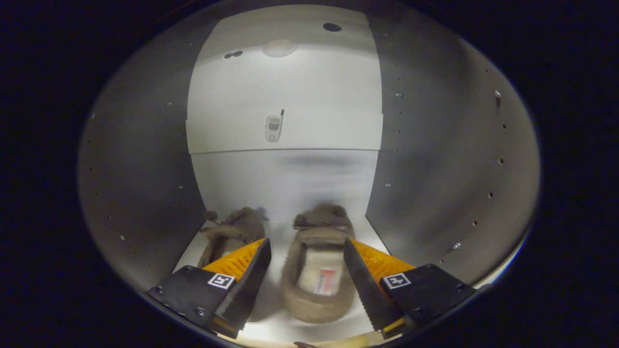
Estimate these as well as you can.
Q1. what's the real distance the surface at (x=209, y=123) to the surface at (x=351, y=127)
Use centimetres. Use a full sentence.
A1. The 3D distance between the surface at (x=209, y=123) and the surface at (x=351, y=127) comes to 23.7cm.

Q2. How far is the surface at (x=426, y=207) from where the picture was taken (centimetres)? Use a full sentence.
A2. From where the picture was taken, the surface at (x=426, y=207) is about 13.9cm away.

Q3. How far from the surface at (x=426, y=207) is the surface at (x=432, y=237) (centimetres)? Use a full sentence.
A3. The distance from the surface at (x=432, y=237) to the surface at (x=426, y=207) is 3.9cm.

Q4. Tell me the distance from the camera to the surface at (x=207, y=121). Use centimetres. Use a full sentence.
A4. In this image, the depth of the surface at (x=207, y=121) is roughly 20.7cm.

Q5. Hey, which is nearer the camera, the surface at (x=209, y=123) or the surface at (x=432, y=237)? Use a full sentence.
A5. Of the surface at (x=209, y=123) and the surface at (x=432, y=237), nearest the camera position is the surface at (x=432, y=237).

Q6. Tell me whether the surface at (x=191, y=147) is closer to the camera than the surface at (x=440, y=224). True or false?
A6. False

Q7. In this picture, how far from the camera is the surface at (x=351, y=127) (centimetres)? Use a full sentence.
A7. Along the camera's viewing axis, the surface at (x=351, y=127) is 23.4cm out.

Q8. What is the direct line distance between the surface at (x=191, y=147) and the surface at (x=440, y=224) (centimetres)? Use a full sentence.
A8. The Euclidean distance from the surface at (x=191, y=147) to the surface at (x=440, y=224) measures 38.4cm.

